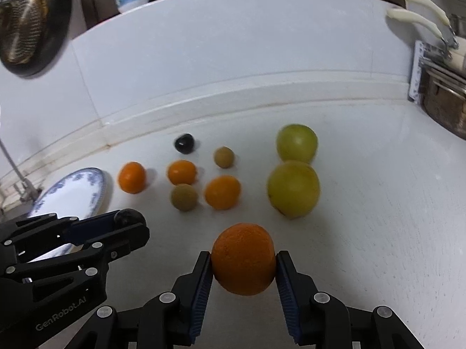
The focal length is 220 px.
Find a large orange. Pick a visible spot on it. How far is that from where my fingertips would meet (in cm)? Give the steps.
Where the fingertips would meet: pixel (245, 258), depth ≈ 12.9 cm
Large orange: pixel (243, 255), depth ≈ 10.1 cm
Forward = object depth - fingertip depth = 10.1 - 12.9 = -2.8 cm
Right of the fingertips ≈ -0.1 cm
Down from the fingertips ≈ -0.9 cm
Total distance = √(forward² + right² + down²) = √((-2.8)² + (-0.1)² + (-0.9)²) = 2.9 cm
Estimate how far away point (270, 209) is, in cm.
21.1
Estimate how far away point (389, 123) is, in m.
0.309
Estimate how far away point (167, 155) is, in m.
0.308
